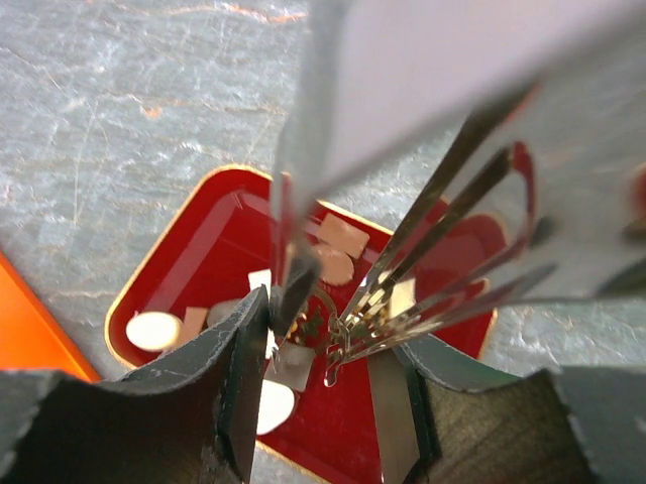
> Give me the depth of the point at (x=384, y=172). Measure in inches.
13.1
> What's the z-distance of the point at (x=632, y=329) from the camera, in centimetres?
28.0
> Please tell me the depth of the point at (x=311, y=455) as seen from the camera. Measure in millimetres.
252
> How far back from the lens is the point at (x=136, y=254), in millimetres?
311
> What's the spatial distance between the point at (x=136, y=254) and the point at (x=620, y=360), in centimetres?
36.4
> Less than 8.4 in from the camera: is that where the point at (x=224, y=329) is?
yes
